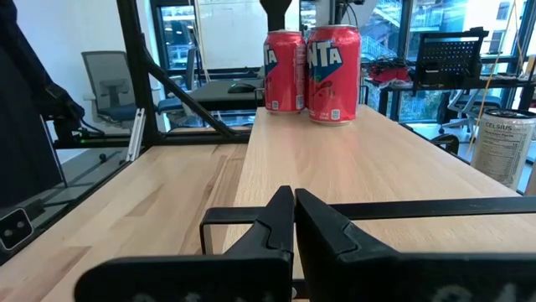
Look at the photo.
How far must the end effector move forward until its tips are level with the can at (333,44)? I need it in centimetres. Digits only.
Answer:
24.9
Does reaching the can at (333,44) mean moving the hand left or right?
Answer:
right
